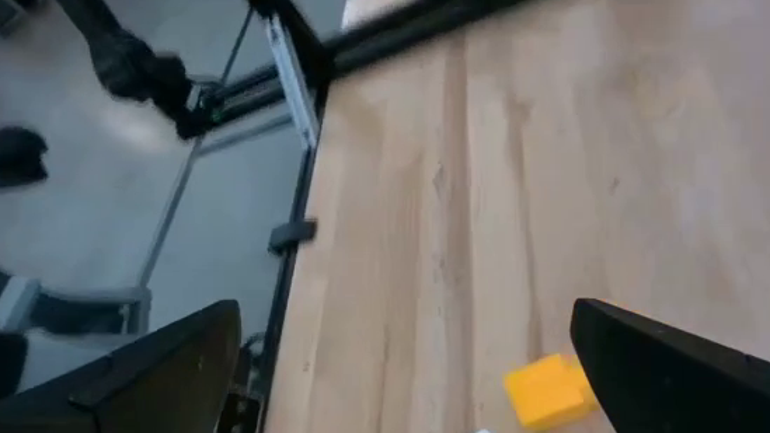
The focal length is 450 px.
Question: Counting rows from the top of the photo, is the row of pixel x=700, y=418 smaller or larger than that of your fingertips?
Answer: larger

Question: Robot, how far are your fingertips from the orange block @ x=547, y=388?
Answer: around 0.189 meters

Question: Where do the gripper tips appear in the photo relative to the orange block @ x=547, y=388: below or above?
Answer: above

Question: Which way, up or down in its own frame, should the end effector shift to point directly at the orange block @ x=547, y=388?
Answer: down

